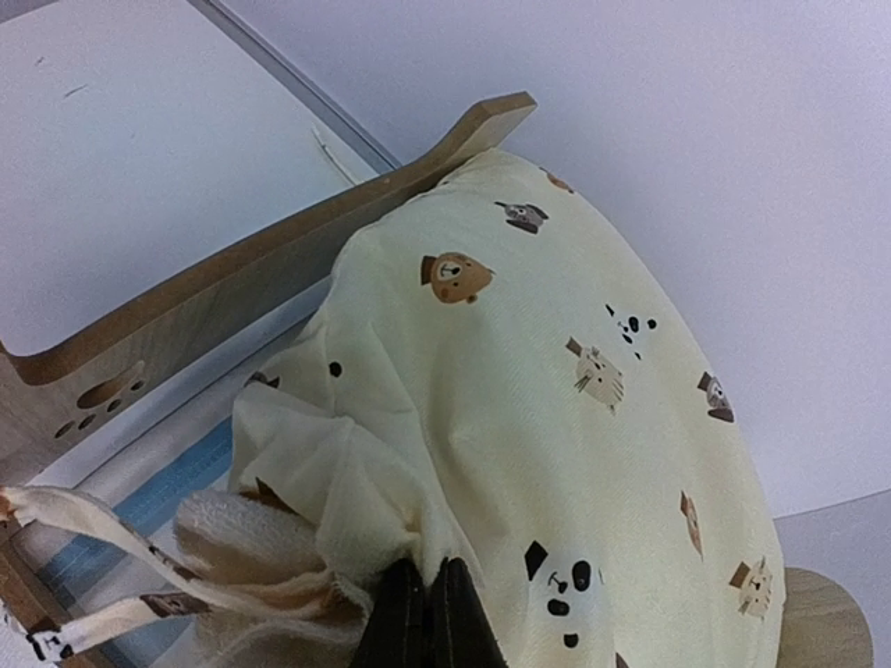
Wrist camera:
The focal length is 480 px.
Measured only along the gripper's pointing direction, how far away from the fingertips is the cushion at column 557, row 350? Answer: around 100 millimeters
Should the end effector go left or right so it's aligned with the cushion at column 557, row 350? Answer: right
